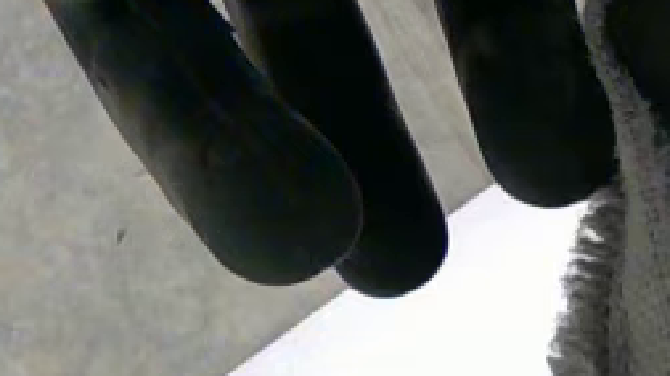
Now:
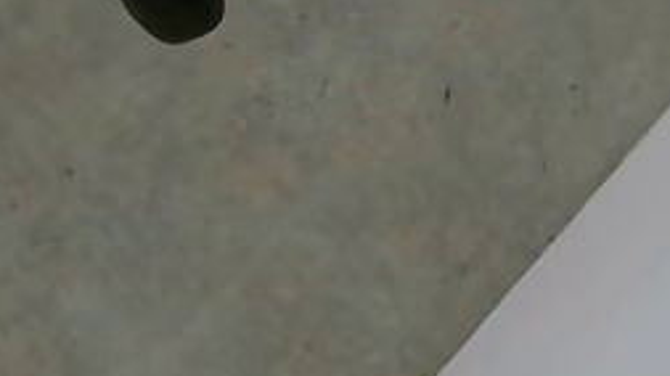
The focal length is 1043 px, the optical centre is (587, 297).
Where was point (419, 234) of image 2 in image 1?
[58, 361]
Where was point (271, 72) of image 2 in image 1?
out of view
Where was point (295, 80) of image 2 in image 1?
out of view
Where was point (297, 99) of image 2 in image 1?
out of view
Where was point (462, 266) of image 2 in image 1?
out of view
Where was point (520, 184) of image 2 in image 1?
[177, 332]
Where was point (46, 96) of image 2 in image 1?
out of view
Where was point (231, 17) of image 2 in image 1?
out of view
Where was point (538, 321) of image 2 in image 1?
out of view
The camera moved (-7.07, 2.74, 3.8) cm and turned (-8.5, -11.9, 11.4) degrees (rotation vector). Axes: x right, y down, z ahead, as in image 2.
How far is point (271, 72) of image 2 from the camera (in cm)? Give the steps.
Match in image 1: out of view, so can't triangulate
Depth by eye ≈ 54.6 cm
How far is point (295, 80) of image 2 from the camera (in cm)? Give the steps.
Match in image 1: out of view, so can't triangulate
Depth by eye ≈ 55.1 cm
